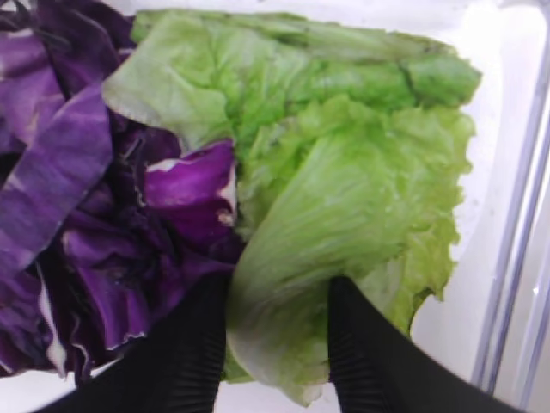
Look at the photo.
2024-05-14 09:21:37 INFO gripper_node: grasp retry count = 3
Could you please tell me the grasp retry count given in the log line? It is 3.
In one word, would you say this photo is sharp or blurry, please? Blurry
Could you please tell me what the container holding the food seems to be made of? It seems to be made of clear plastic.
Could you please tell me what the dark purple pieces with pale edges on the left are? They look like chopped pieces of purple cabbage.
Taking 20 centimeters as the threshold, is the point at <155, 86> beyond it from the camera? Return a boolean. false
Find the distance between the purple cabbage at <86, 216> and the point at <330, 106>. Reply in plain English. 8.0 centimeters or so.
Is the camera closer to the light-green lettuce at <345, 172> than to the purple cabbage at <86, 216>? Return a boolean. true
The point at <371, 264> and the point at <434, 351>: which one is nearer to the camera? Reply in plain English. The point at <371, 264> is closer to the camera.
